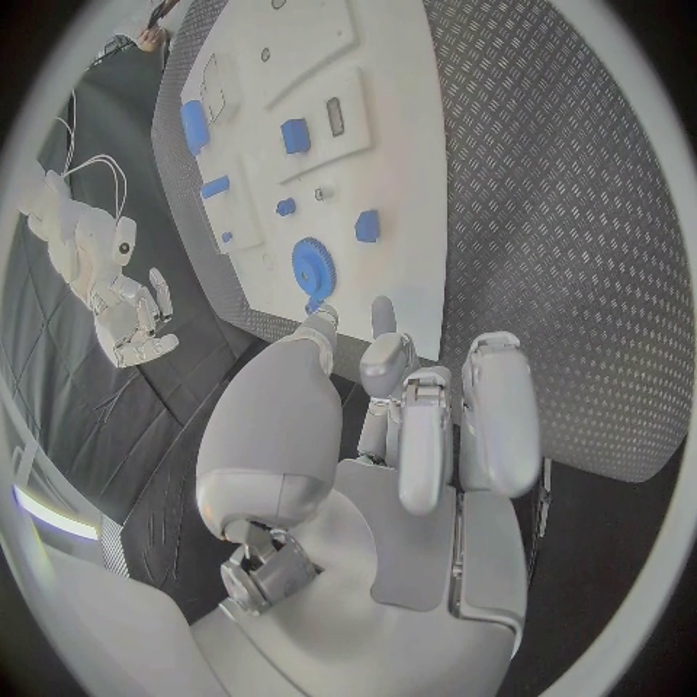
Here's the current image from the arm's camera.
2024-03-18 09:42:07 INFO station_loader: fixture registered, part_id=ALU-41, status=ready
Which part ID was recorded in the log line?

ALU-41

Find the distance between the point near (312,267) and the camera. Round it.

Around 20 cm

Tell me the distance between the camera and pixel (302,167). Round it.

Around 15 cm

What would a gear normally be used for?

A gear is used to pass turning motion from one part of a machine to another.

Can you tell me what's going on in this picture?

A robot's hand reaches toward a white board holding several blue parts, with another robotic hand off to the left.

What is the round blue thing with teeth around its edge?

It is a gear.

